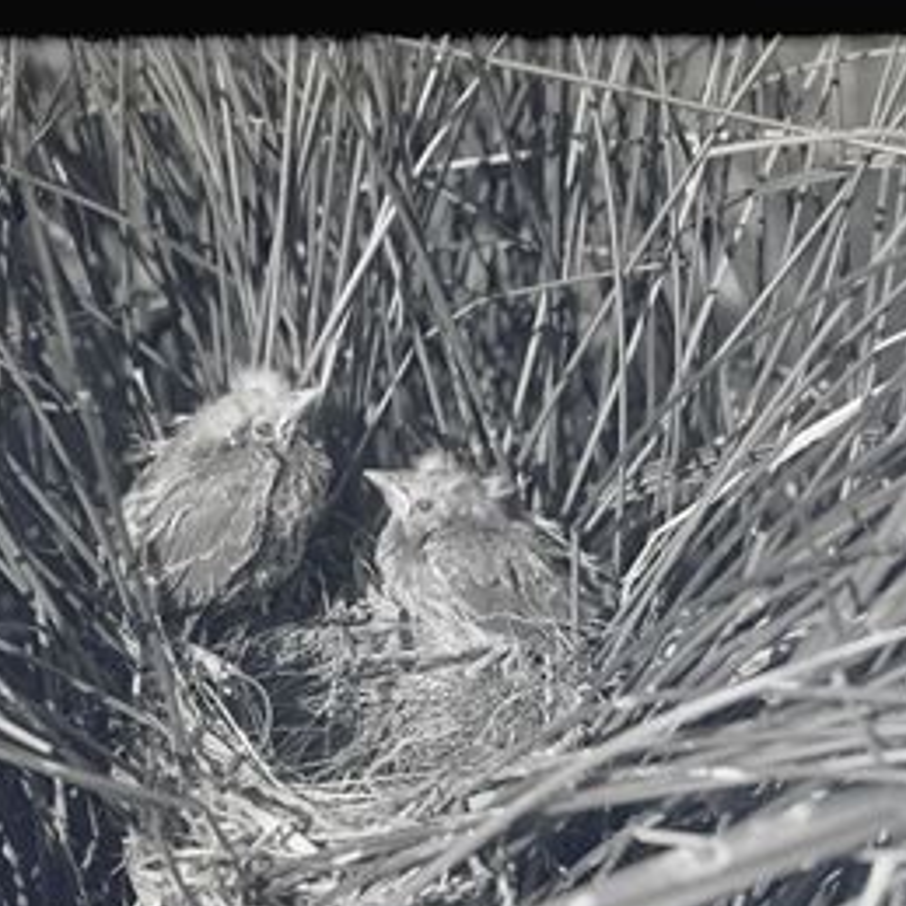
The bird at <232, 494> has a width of 4.5 cm.
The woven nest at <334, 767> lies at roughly 77.1 cm from the camera.
